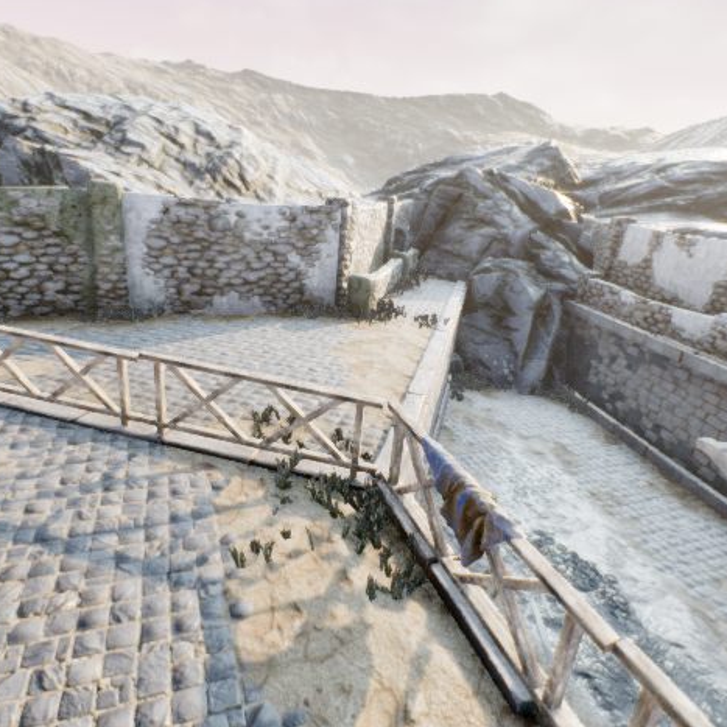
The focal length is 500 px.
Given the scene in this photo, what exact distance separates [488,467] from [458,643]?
9.53 m

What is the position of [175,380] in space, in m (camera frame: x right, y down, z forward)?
(-3.47, 0.31, 9.09)

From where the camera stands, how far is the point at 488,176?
22425 mm

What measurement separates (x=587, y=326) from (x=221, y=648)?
17.5 m

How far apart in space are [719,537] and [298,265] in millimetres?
12220

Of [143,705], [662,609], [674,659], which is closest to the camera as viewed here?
[143,705]

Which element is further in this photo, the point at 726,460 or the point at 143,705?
the point at 726,460

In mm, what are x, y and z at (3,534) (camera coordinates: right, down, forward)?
(-3722, 1766, 5109)

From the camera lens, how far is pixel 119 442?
6955mm

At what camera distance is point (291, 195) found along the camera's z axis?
21.6 meters

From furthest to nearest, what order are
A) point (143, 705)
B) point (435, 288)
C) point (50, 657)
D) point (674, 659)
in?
point (435, 288) > point (674, 659) > point (50, 657) > point (143, 705)

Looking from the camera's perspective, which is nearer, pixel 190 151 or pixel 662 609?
pixel 662 609

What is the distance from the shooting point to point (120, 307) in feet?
40.6

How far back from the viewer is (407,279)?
19.6 meters

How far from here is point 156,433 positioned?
282 inches

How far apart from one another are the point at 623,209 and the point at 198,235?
22348mm

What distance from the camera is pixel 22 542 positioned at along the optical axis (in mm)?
5033

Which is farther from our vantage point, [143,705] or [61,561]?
[61,561]

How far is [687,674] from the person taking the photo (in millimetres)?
8191

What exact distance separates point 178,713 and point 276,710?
27.7 inches

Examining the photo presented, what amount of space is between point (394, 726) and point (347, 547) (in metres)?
1.89

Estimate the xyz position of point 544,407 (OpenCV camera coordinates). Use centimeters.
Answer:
(639, 153, 1784)

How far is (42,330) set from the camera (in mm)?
11012
